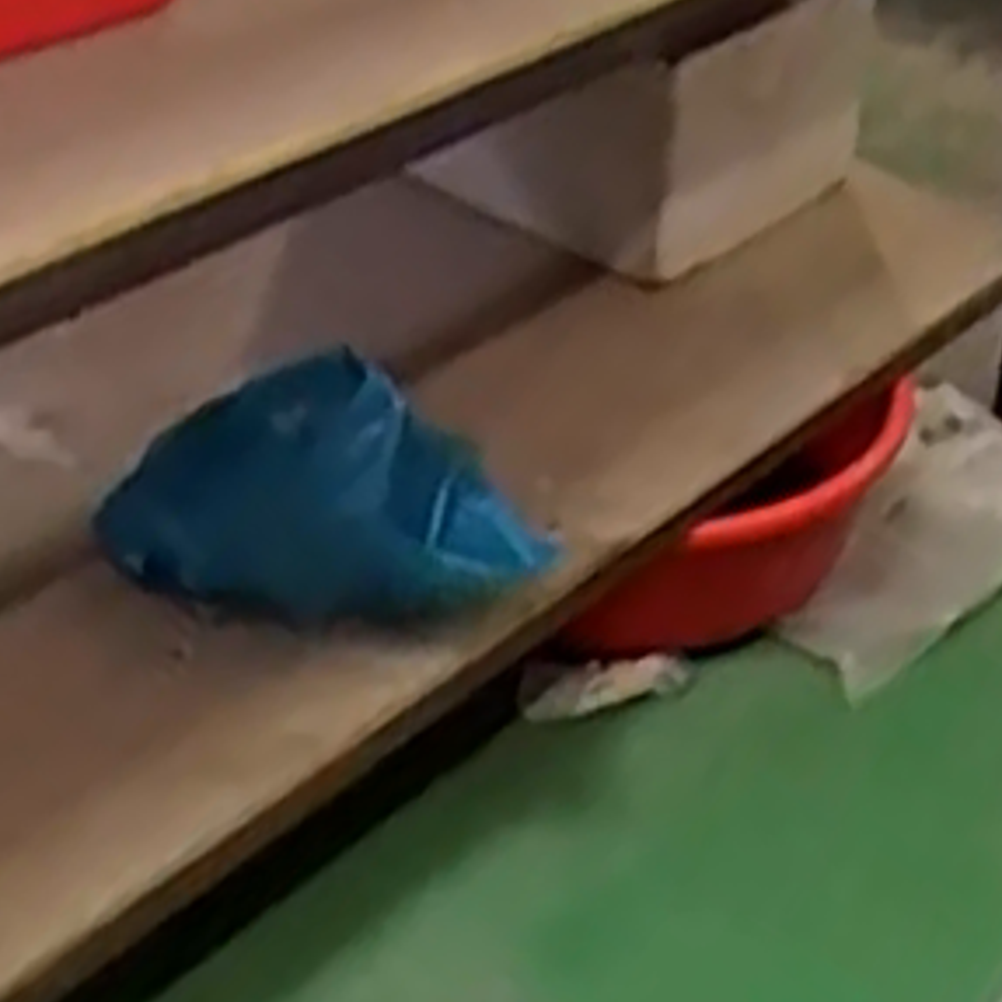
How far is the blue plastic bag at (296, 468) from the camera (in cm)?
122.7
